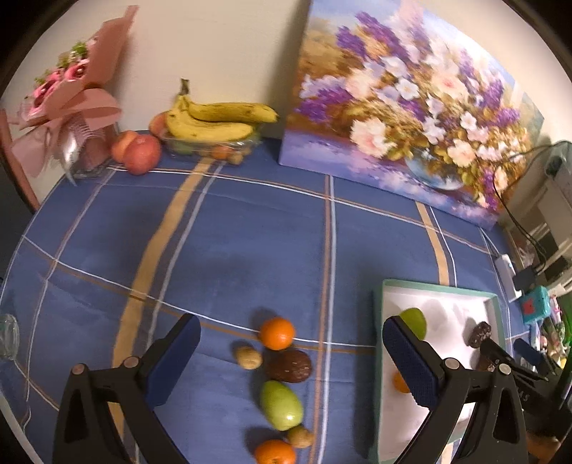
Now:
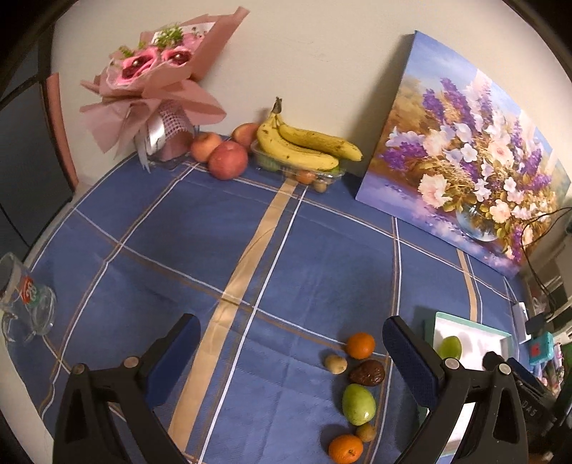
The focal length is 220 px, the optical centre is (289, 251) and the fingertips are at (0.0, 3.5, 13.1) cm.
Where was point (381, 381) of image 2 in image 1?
[309, 375]
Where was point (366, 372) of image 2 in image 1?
[287, 365]
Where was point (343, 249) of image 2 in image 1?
[258, 221]
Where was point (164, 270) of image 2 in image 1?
[87, 276]
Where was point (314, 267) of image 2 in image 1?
[224, 247]
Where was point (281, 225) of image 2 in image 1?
[189, 207]
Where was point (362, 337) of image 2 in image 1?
[277, 322]
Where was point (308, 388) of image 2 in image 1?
[221, 385]
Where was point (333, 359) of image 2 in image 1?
[240, 352]
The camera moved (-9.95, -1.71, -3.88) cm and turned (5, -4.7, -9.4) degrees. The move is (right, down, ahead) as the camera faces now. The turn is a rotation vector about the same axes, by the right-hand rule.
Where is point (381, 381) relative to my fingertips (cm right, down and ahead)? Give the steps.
Same point in image 1: (309, 375)
Lens distortion: too large to triangulate
Estimated depth ~ 21.6 cm
Right of the camera ~ 11.2 cm
Down from the camera ~ 15.9 cm
Offset = (right, down, depth) - fingertips = (11.2, 15.9, 21.6) - (0.0, 3.5, 13.1) = (11.2, 12.4, 8.5) cm
Is that point where the fingertips would close? no
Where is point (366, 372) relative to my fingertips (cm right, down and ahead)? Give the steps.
Same point in image 1: (287, 365)
Lens distortion: too large to triangulate
Estimated depth ~ 21.9 cm
Right of the camera ~ 9.2 cm
Down from the camera ~ 14.3 cm
Offset = (right, down, depth) - fingertips = (9.2, 14.3, 21.9) - (0.0, 3.5, 13.1) = (9.2, 10.8, 8.8) cm
Is that point where the fingertips would close? no
